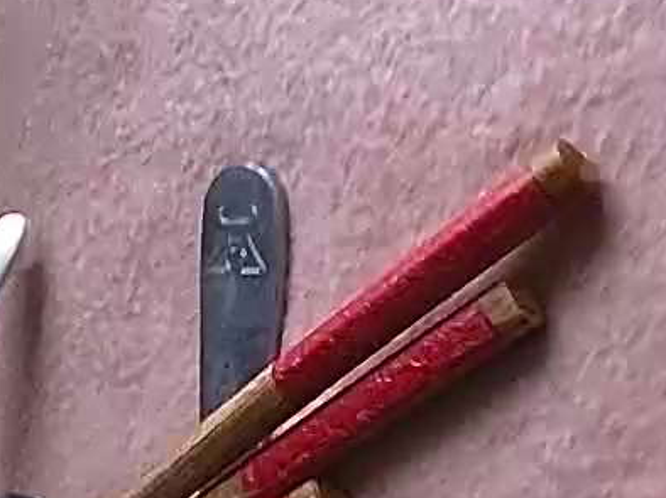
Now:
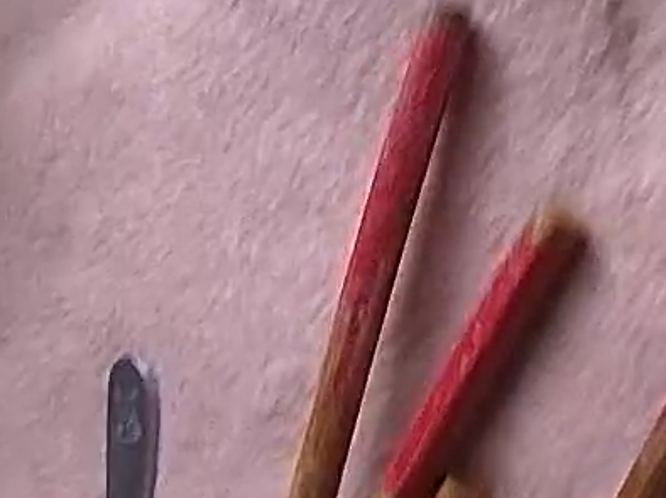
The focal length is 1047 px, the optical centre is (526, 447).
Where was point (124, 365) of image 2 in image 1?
[231, 177]
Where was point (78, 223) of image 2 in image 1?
[147, 30]
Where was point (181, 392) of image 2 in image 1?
[348, 169]
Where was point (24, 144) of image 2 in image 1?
out of view
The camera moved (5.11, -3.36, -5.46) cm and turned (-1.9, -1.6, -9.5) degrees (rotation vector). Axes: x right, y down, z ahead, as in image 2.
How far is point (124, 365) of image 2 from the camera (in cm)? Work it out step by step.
Same point in image 1: (231, 177)
Lens distortion: too large to triangulate
Depth ≈ 19.7 cm
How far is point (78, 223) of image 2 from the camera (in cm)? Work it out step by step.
Same point in image 1: (147, 30)
Lens distortion: too large to triangulate
Depth ≈ 20.6 cm
